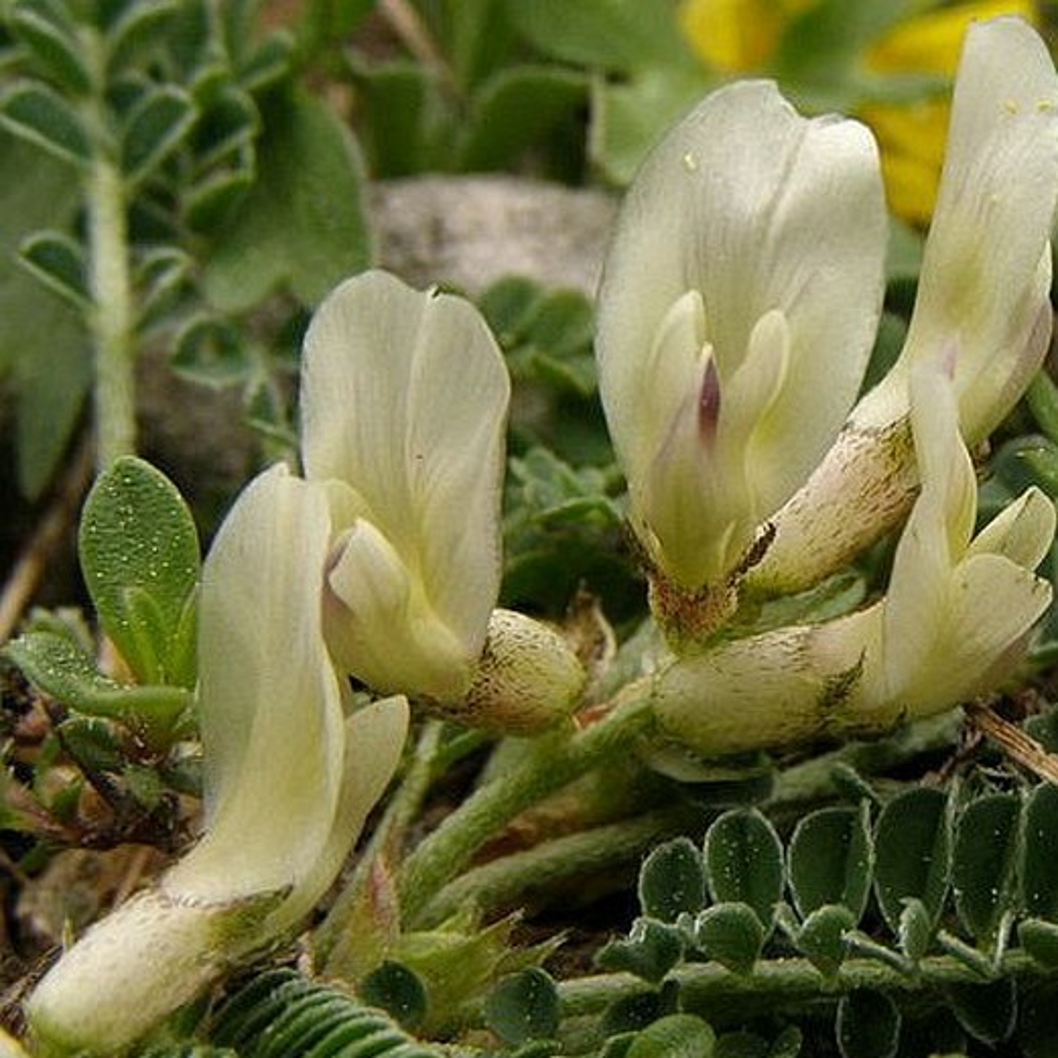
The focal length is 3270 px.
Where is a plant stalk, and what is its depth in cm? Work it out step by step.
Position in the image: (516, 799)
Endpoints: (401, 892), (648, 685)
Size in pixels = √((648 − 401)² + (892 − 685)²) = 322 px
True size ≈ 1.3 cm
Depth = focal length × true size / size in pixels = 3270 × 1.3 / 322 = 13.2 cm
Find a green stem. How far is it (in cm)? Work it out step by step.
Position in the image: (108, 289)
Endpoints: (96, 45), (116, 455)
Size in pixels = √((116 − 96)² + (455 − 45)²) = 410 px
True size ≈ 2.0 cm
Depth = focal length × true size / size in pixels = 3270 × 2.0 / 410 = 16.0 cm
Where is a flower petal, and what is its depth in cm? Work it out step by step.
Position in the image: (750, 265)
Endpoints: (734, 553), (770, 86)
Size in pixels = √((770 − 734)² + (553 − 86)²) = 468 px
True size ≈ 1.8 cm
Depth = focal length × true size / size in pixels = 3270 × 1.8 / 468 = 12.6 cm
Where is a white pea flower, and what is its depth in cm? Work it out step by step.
Position in the image: (953, 301)
Endpoints: (807, 585), (1046, 49)
Size in pixels = √((1046 − 807)² + (585 − 49)²) = 587 px
True size ≈ 2.3 cm
Depth = focal length × true size / size in pixels = 3270 × 2.3 / 587 = 12.8 cm
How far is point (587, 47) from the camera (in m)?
0.187
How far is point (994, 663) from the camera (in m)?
0.125
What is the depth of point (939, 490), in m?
0.119
